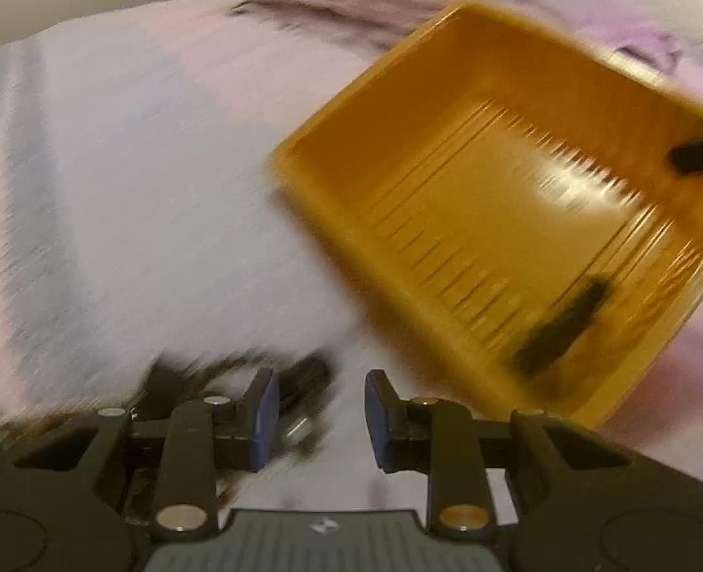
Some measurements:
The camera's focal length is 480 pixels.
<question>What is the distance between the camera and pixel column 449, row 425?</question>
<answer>Pixel column 449, row 425 sits about 0.092m away.</answer>
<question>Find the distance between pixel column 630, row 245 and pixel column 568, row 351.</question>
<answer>Just about 0.083m.</answer>
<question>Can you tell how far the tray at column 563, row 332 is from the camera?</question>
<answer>Approximately 0.227m.</answer>
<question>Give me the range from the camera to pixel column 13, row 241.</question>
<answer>0.282m, roughly.</answer>
